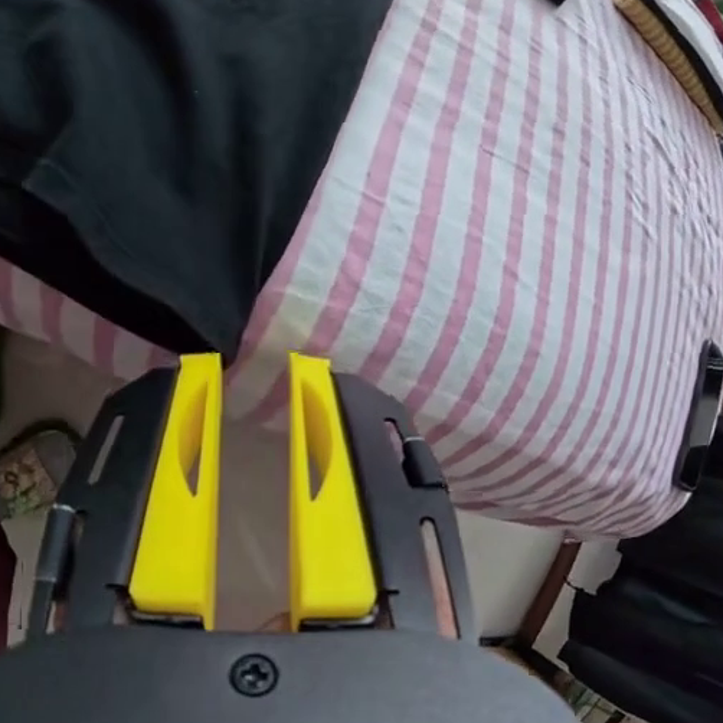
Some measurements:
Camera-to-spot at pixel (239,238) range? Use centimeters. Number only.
20.5
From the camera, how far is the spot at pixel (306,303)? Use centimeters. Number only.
22.6
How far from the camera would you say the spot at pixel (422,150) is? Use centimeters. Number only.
27.3
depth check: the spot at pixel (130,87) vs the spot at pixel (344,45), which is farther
spot at pixel (344,45)
